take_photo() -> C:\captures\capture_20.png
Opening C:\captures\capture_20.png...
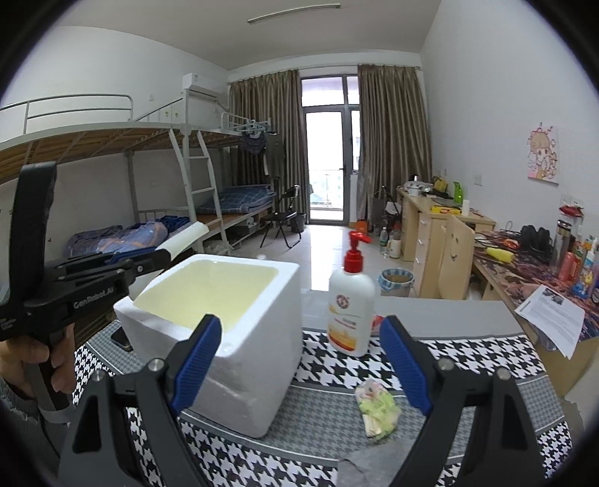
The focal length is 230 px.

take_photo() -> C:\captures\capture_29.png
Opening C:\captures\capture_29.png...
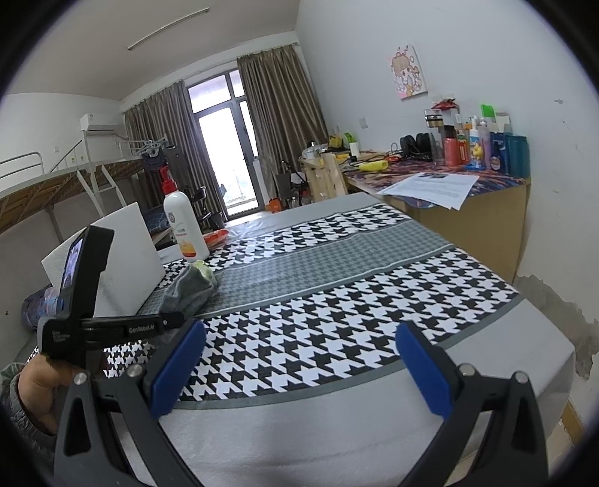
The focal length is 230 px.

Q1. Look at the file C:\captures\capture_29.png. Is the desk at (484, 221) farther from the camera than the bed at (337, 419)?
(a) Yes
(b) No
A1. a

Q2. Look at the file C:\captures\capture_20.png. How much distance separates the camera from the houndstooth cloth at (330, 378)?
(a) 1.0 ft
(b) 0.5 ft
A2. a

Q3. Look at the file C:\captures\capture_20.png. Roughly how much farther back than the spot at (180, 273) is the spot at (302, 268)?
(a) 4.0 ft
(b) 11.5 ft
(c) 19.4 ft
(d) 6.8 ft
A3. d

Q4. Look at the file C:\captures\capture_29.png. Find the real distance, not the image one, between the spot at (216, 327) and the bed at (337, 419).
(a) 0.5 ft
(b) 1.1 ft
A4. a

